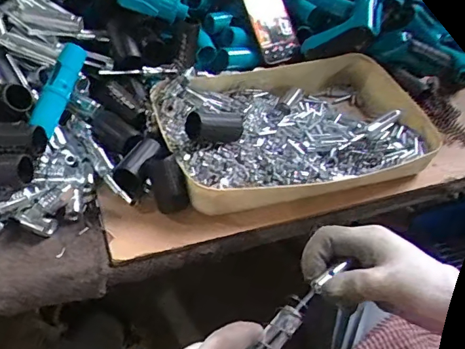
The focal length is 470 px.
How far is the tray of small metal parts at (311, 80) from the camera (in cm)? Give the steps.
Edges: (182, 171), (437, 132)
True size ~ 33.3 cm
Size in the image = sqrt((437 - 182)**2 + (171 - 132)**2) = 258 px
Distance from the camera = focal length * true size / size in the image = 470 * 33.3 / 258 = 60.7 cm
